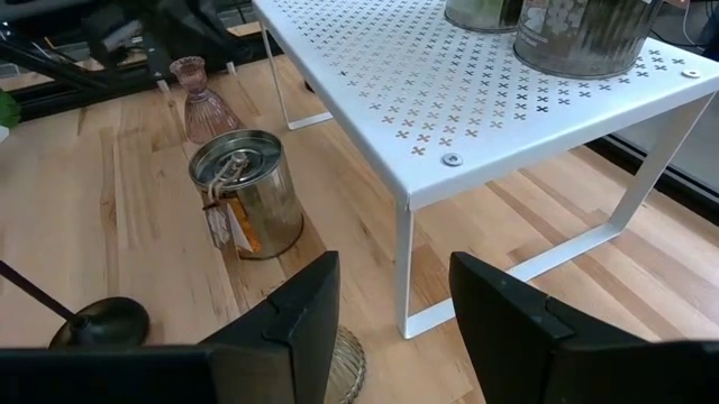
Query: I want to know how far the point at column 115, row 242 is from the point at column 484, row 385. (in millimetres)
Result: Around 388 millimetres
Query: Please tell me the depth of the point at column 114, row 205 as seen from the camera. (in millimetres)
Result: Around 393 millimetres
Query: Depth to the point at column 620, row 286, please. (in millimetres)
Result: Around 294 millimetres
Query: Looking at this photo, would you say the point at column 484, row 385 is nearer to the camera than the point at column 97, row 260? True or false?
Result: True
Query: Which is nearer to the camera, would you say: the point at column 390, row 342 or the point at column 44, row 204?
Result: The point at column 390, row 342
